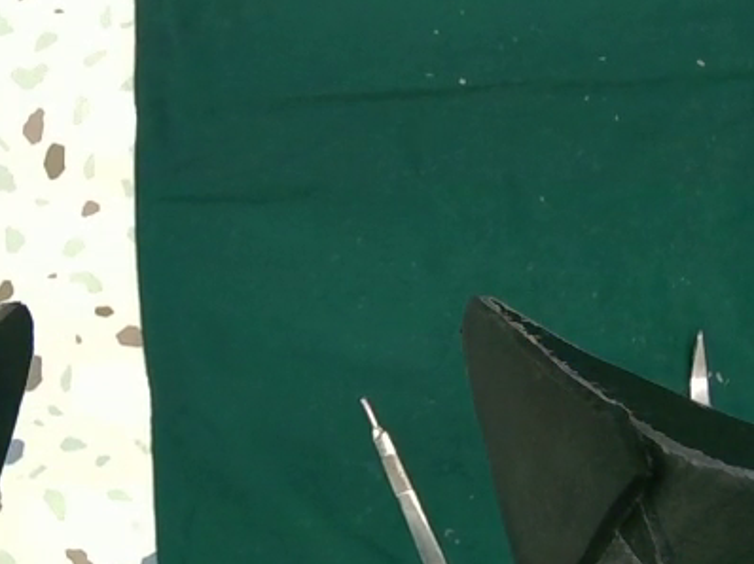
Tell me the distance from the camera to the cloth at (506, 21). I need it in metres.
=> approx. 0.405 m
